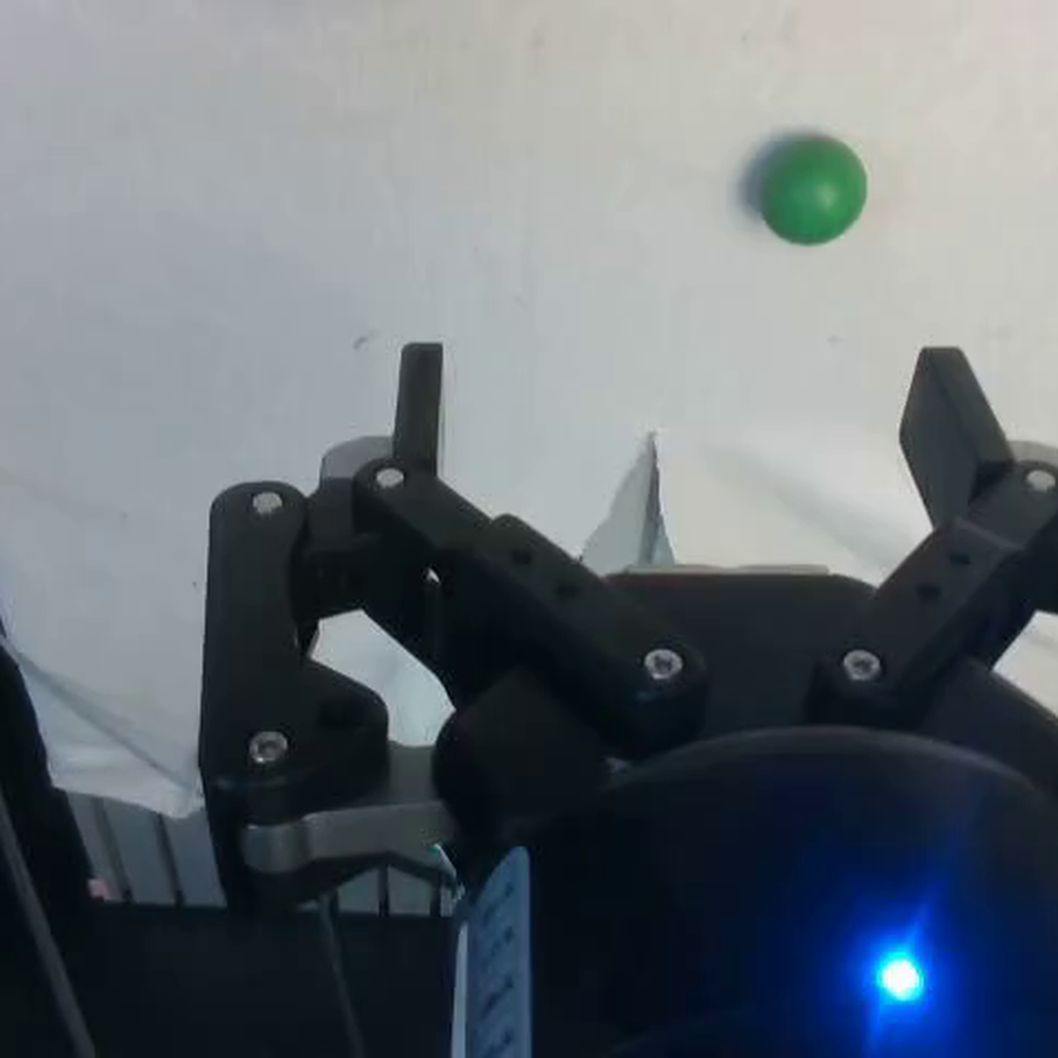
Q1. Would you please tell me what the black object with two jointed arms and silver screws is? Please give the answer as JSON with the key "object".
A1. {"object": "robot gripper"}

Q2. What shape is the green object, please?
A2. The green object is round.

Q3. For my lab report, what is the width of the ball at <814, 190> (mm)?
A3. 42 mm

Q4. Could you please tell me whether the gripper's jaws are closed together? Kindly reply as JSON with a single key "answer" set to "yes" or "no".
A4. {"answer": "no"}

